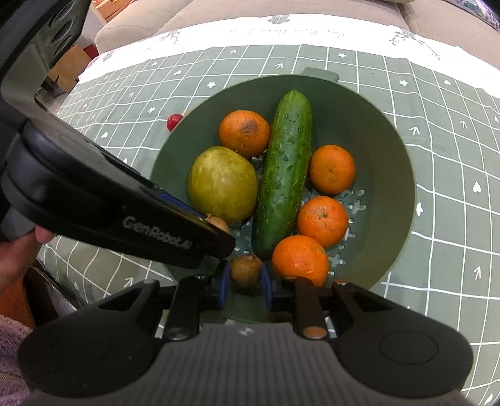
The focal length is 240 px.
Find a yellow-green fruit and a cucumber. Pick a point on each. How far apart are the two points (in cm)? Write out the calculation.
Yellow-green fruit: at (222, 184), depth ≈ 17.8 cm
Cucumber: at (289, 148), depth ≈ 18.2 cm
Offset in the image plane ≈ 6.0 cm
Depth offset = 18.2 - 17.8 = 0.4 cm
Straight-line distance = sqrt(offset in the image plane^2 + depth offset^2) = sqrt(6.0^2 + 0.4^2) = 6.0 cm
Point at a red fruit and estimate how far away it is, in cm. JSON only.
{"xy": [172, 119], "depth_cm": 27.7}
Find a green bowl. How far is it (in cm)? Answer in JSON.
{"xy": [379, 203], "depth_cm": 17.2}
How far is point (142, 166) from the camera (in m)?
0.293
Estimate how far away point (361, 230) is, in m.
0.187
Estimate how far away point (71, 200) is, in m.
0.045
